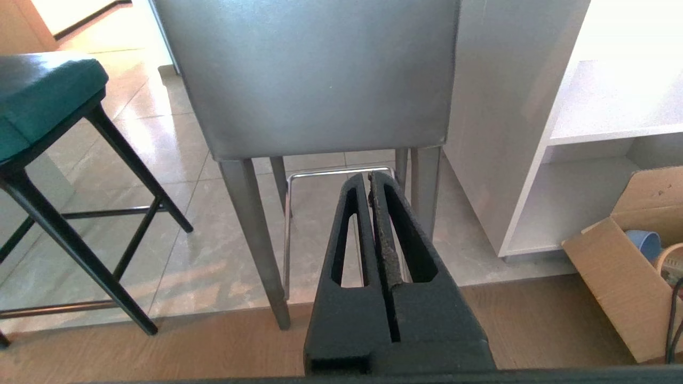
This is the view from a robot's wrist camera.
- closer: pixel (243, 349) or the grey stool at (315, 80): The grey stool at (315, 80).
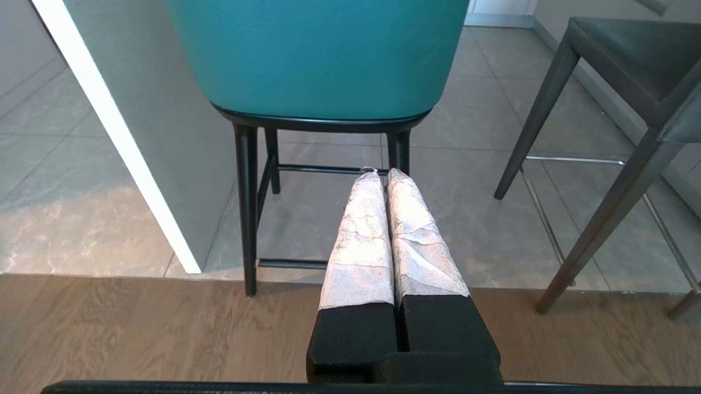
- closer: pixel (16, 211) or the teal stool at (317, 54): The teal stool at (317, 54).
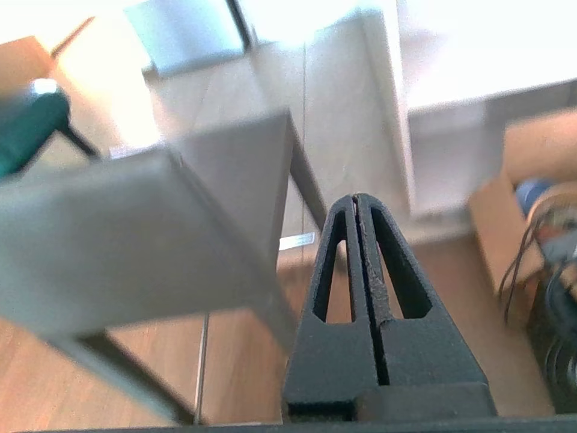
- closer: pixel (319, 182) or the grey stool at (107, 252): The grey stool at (107, 252).
